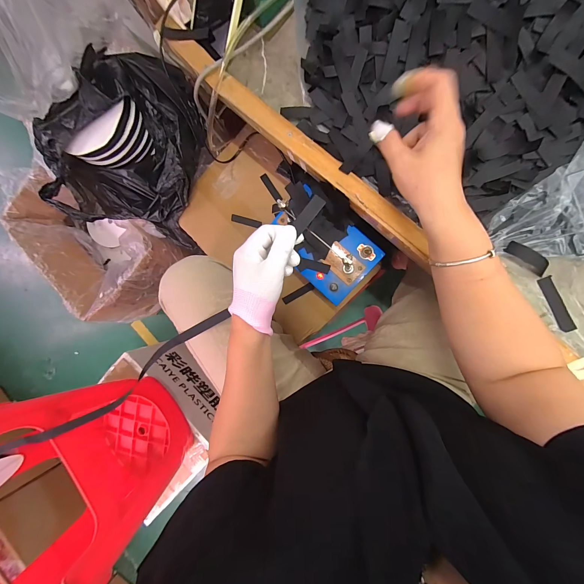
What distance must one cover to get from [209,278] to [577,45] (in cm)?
54.7

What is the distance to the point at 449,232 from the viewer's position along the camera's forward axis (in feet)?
0.878

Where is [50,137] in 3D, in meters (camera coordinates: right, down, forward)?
(-0.478, -0.305, 0.549)

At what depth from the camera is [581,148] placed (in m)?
0.323

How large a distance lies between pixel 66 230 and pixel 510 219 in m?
1.285

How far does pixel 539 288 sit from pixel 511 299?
11.7 cm

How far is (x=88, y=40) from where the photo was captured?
0.512 meters

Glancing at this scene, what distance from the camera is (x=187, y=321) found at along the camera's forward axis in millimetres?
463

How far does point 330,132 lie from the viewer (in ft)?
1.251

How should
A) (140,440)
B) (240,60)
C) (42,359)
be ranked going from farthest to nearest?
1. (42,359)
2. (140,440)
3. (240,60)

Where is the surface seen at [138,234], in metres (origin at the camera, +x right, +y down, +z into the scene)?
(-0.459, -0.172, 0.827)

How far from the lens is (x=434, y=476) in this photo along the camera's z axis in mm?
200

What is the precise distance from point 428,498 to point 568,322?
0.305 metres

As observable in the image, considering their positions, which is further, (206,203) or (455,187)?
(206,203)

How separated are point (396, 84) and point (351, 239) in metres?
0.210

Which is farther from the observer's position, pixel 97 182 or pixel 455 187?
pixel 97 182

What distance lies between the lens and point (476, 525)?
171 millimetres

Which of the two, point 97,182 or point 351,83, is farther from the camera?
point 97,182

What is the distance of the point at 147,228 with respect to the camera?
0.704m

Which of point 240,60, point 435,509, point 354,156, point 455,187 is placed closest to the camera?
point 435,509

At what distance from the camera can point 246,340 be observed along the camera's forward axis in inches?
12.72

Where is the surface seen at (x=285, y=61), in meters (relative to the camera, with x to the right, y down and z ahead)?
(-0.010, -0.334, 0.401)

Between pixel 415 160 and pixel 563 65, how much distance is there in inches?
9.90
